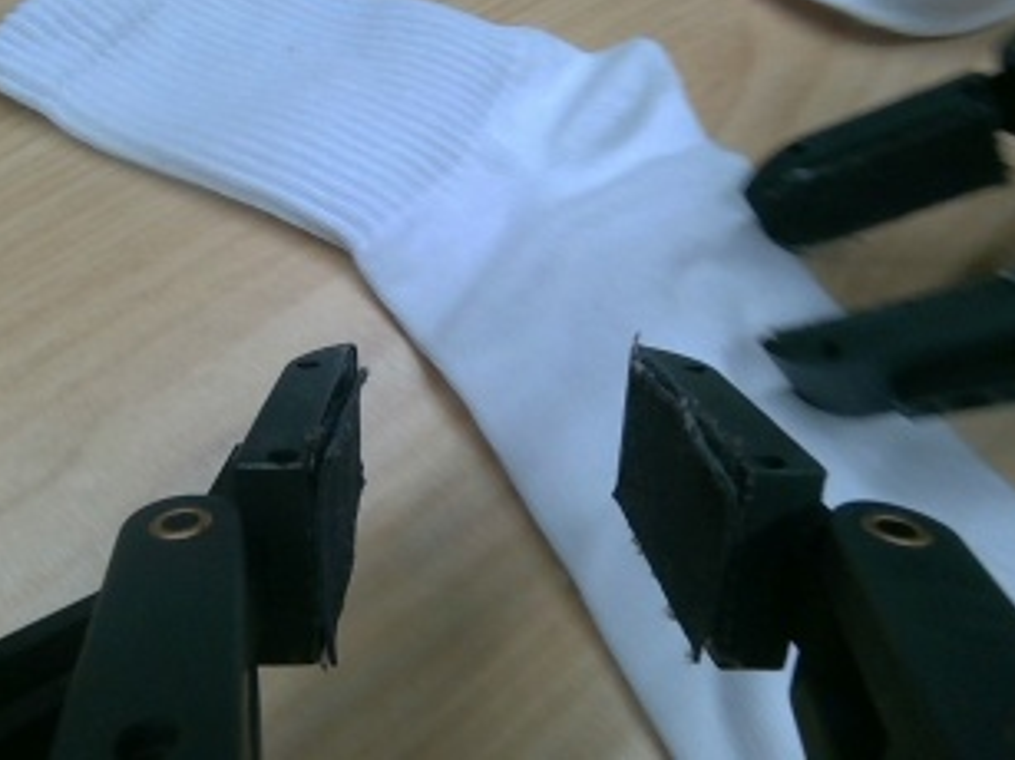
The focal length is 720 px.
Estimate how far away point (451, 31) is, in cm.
16.6
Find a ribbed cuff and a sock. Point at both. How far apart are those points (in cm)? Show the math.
Ribbed cuff: pixel (292, 87), depth ≈ 15.9 cm
Sock: pixel (497, 156), depth ≈ 15.3 cm
Gap across the image ≈ 4.8 cm
Depth gap = 15.9 − 15.3 = 0.6 cm
Distance = √(gap across the image² + depth gap²) = √(4.8² + 0.6²) = 4.8 cm
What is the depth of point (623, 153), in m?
0.158
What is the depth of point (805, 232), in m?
0.147
